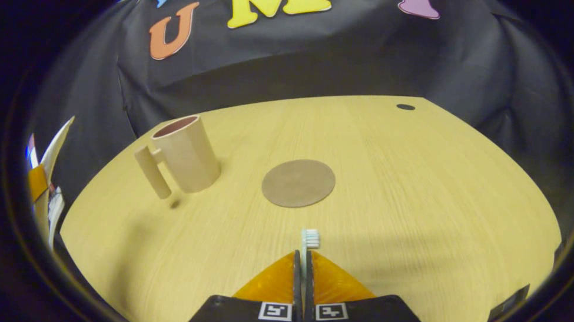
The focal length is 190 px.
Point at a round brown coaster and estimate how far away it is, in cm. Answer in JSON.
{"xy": [301, 181], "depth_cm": 24.5}
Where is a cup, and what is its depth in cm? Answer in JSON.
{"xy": [183, 150], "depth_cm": 20.1}
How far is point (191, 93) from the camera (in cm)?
59.6
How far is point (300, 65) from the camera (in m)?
0.51
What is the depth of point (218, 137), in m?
0.41
